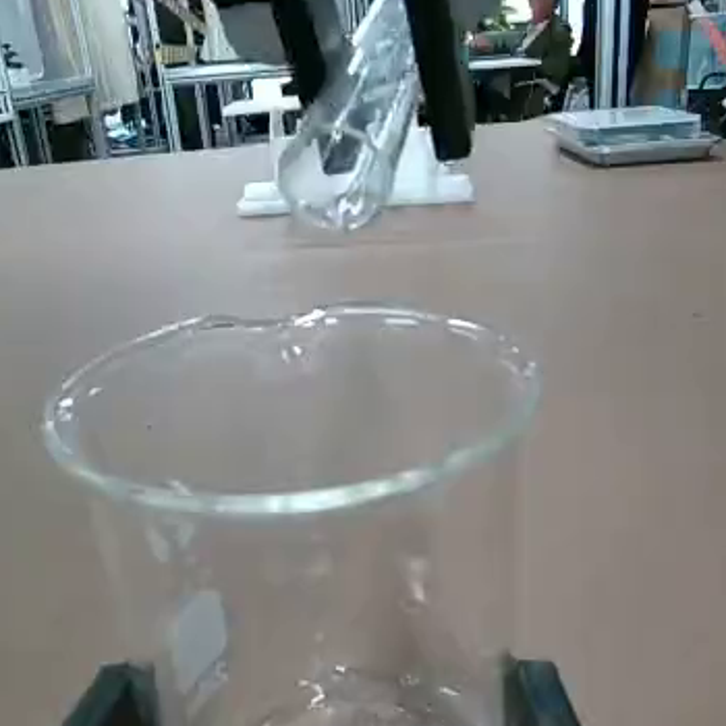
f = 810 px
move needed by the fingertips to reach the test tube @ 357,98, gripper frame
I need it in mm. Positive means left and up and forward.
(-1, 134, 99)
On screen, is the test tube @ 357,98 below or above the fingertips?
above
